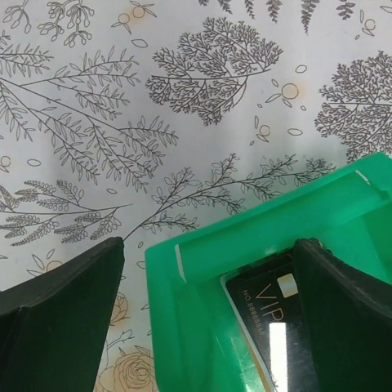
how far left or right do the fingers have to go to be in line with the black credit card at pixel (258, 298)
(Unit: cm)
Best guess: 2.5 centimeters right.
